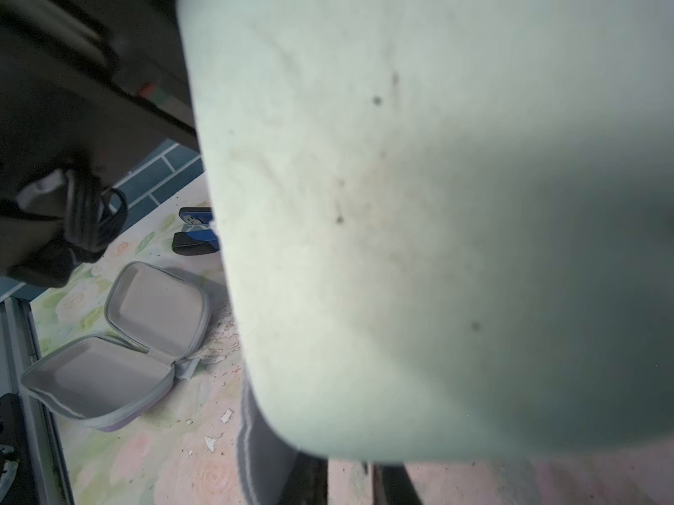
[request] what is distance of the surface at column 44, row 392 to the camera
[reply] 30.1cm, roughly.
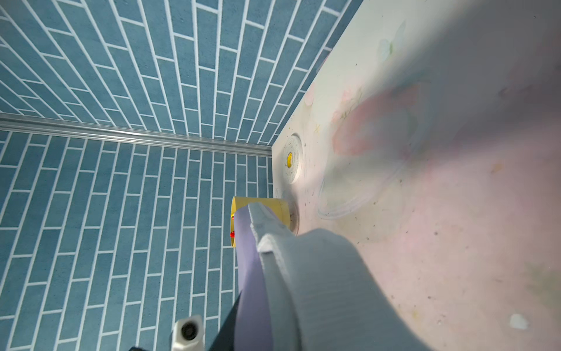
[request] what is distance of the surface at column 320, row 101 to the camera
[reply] 43.1cm, roughly.
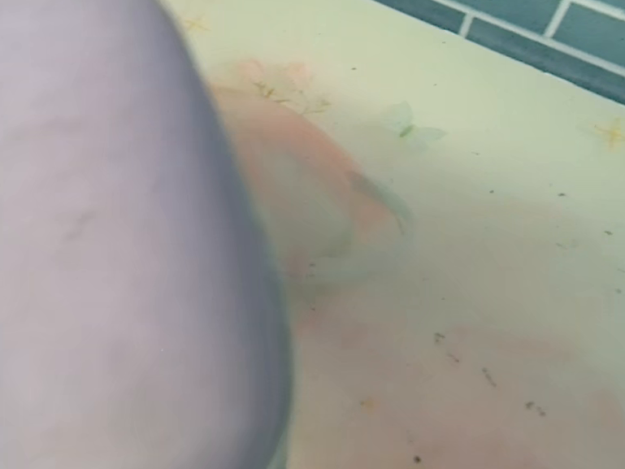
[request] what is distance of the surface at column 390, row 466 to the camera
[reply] 29.3cm, roughly.
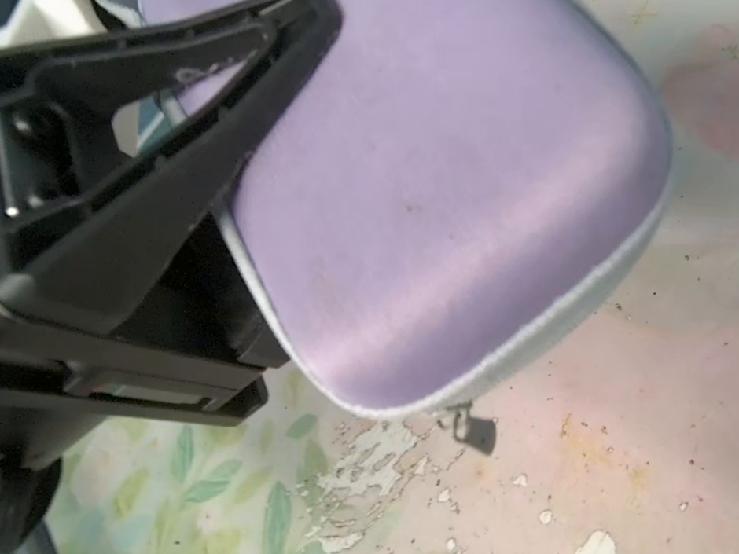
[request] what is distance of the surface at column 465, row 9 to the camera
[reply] 10.1cm, roughly.
